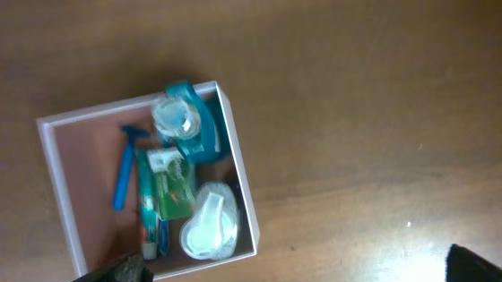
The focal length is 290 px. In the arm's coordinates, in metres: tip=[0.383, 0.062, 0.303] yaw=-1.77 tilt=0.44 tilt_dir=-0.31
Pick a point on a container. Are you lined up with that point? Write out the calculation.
Container: at (82, 137)
Going straight down, the gripper lands at: (273, 186)
Gap right in the picture ~ -0.242 m
Gap up in the picture ~ 0.064 m
Picture right, in the arm's axes = (cos(yaw), sin(yaw)) = (cos(-1.77), sin(-1.77)) = (-0.198, -0.980)
Picture up, in the arm's axes = (-sin(yaw), cos(yaw)) = (0.980, -0.198)
Move = gap right * picture right + gap up * picture up = -0.242 * (-0.198, -0.980) + 0.064 * (0.980, -0.198) = (0.111, 0.224) m
Goal = tip + move = (0.383, 0.062) + (0.111, 0.224) = (0.494, 0.286) m
Distance to move = sqrt(0.111**2 + 0.224**2) = 0.250 m
Lined up (within 0.02 m)? 0.250 >= 0.02, so no
